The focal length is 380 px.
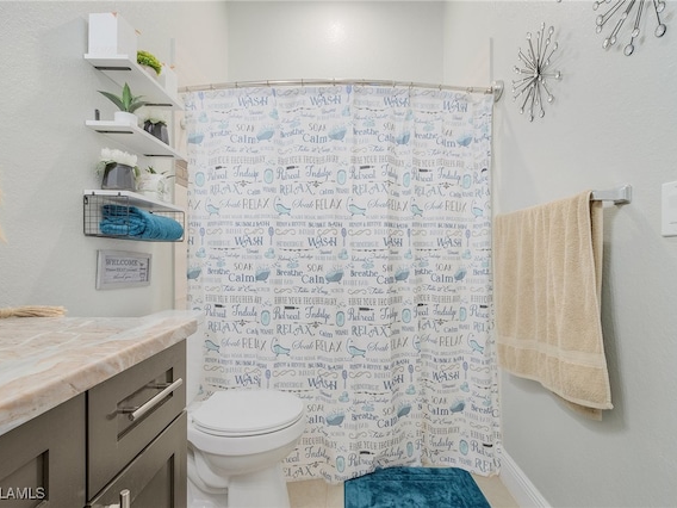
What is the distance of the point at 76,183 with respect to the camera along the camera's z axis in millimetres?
1228

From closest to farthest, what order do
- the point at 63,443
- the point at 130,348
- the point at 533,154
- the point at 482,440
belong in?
the point at 63,443, the point at 130,348, the point at 533,154, the point at 482,440

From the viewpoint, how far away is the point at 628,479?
3.47 ft

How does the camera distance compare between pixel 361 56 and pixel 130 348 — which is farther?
pixel 361 56

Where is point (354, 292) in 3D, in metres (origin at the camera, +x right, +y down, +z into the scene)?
(0.08, 0.19, 1.88)

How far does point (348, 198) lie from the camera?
6.21 ft

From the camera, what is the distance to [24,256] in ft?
3.38

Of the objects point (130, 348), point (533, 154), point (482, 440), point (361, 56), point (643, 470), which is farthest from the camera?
point (361, 56)

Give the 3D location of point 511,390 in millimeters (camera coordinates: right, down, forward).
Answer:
(819, 644, 1771)

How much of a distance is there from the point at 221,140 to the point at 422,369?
5.14ft

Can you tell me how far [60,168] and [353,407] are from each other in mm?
1554

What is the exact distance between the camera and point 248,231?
1.91m

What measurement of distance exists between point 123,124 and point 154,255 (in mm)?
667

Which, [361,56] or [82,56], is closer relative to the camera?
[82,56]

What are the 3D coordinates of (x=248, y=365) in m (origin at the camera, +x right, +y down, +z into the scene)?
(-0.45, 0.56, 1.91)

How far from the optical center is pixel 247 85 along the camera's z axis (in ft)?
6.30

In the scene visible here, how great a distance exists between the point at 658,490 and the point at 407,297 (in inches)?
44.8

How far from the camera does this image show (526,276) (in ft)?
4.89

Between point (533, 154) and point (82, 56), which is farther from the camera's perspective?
point (533, 154)

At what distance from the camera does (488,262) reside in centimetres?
193

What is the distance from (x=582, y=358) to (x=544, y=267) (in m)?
0.36

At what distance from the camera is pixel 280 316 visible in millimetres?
1912

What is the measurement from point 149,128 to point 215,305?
0.87 meters
